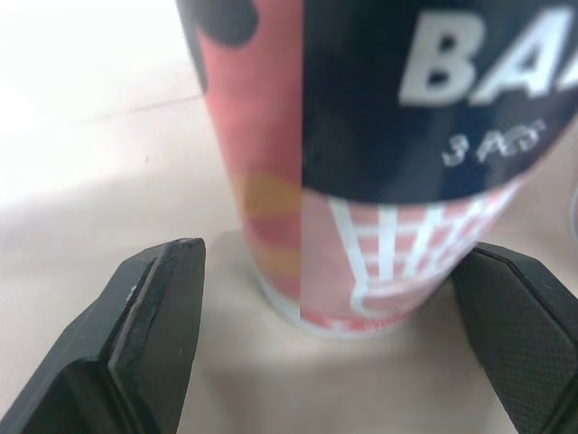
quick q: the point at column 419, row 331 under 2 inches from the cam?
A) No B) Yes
A)
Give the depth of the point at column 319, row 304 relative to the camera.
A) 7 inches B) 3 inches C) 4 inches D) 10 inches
B)
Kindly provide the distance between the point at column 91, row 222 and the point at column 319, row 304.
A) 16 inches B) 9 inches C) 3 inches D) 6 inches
C)
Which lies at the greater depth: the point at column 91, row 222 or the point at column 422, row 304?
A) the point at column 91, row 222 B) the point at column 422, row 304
A)
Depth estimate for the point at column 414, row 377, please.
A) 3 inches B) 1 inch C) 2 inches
A)
